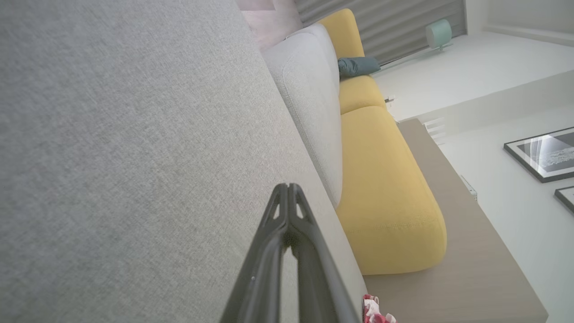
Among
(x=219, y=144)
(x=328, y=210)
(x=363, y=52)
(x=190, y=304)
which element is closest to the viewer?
(x=190, y=304)

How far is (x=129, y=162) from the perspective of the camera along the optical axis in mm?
131

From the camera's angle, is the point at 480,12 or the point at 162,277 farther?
the point at 480,12

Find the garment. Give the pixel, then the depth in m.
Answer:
(374,312), 0.510 m

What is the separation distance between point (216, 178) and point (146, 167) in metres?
0.059

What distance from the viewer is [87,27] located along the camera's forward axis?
126 mm

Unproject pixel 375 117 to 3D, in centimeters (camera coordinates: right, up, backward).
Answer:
(57.7, 35.2, -142.4)

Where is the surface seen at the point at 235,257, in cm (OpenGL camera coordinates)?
(-4.4, -7.5, -19.0)

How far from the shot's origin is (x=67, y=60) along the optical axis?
0.113 meters

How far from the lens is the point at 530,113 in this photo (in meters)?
1.618

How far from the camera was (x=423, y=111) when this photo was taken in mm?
1822

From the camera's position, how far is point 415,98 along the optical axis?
206.4 cm

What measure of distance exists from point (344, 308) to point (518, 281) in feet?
3.493

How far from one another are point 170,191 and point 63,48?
0.325 ft

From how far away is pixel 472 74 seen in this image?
1.967 m

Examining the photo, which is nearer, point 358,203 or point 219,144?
point 219,144

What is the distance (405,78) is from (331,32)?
39.95 inches

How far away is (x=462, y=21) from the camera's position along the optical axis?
2.876 m
